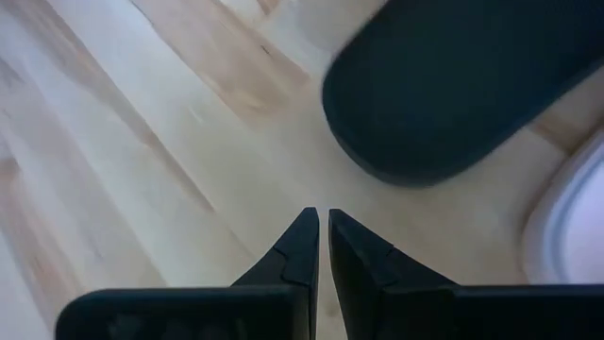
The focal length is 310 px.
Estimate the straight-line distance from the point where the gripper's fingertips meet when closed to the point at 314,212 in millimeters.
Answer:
10

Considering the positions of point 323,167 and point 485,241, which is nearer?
point 485,241

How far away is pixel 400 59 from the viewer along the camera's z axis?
0.13 meters

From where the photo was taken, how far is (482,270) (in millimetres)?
126

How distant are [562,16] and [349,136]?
3.62 inches

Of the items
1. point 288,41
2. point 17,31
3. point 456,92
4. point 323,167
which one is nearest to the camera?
point 456,92

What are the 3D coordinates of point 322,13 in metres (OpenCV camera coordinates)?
(0.012, -0.087, 0.172)

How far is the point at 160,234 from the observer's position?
172 millimetres

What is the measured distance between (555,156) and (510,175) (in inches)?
0.75

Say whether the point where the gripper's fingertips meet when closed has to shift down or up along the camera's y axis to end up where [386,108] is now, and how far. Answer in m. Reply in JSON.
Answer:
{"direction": "up", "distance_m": 0.043}

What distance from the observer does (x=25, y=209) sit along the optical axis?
0.20 m

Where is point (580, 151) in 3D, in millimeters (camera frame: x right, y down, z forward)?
(113, -7, 122)

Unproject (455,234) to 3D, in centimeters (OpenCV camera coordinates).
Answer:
(6.7, 2.8, 13.2)

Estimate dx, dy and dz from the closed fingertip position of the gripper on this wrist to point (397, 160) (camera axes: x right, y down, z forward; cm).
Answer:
(2.8, -2.2, 1.1)

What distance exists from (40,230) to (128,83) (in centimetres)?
11.1

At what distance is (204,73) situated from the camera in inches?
7.31

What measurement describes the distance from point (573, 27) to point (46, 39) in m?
0.33

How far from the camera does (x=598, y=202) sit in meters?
0.10

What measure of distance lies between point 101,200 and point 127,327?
0.604 feet

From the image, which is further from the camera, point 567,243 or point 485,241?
point 485,241

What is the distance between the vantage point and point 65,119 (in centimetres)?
21.1

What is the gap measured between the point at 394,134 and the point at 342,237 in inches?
2.25

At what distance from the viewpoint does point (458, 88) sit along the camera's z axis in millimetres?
119

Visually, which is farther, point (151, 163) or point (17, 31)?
point (17, 31)

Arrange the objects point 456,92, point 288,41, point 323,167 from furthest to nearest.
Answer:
point 288,41 → point 323,167 → point 456,92

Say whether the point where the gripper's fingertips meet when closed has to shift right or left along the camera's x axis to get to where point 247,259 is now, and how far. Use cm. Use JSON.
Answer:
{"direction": "left", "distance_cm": 3.7}

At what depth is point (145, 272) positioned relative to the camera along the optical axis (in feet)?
0.56
